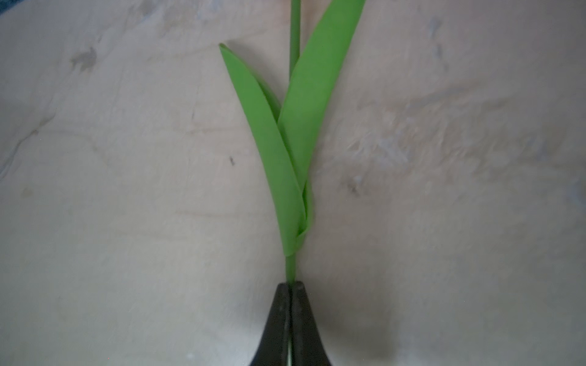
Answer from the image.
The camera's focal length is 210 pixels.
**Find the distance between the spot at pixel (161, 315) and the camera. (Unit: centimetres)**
It's 11.3 cm away.

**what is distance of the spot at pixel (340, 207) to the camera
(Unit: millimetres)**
The depth is 98 mm.

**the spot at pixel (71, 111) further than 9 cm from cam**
yes

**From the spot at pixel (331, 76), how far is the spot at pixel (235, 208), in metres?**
Approximately 0.078 m.

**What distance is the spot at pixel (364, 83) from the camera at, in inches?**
Close to 4.0 in.

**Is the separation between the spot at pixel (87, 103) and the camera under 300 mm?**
yes

